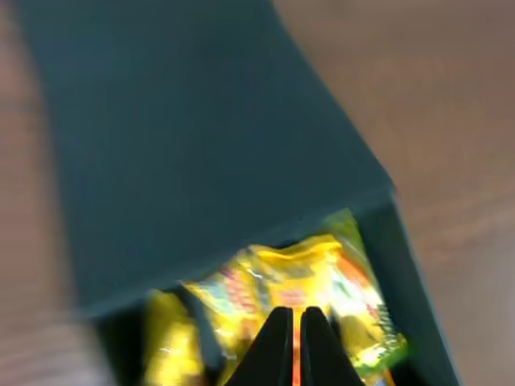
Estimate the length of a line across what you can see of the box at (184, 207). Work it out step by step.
Actual size: about 20.6 cm
Endpoints: (66, 233), (381, 165)
Size in the image = sqrt((381 - 66)^2 + (233 - 165)^2) = 322 px
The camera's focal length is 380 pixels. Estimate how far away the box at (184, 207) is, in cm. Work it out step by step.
Depth = focal length * actual size / size in the image = 380 * 20.6 / 322 = 24.3 cm
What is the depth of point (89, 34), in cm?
29.6
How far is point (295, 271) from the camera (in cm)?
28.0
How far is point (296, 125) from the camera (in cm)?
27.8
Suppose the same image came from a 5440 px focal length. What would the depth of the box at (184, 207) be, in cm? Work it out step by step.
Depth = focal length * actual size / size in the image = 5440 * 20.6 / 322 = 348.0 cm
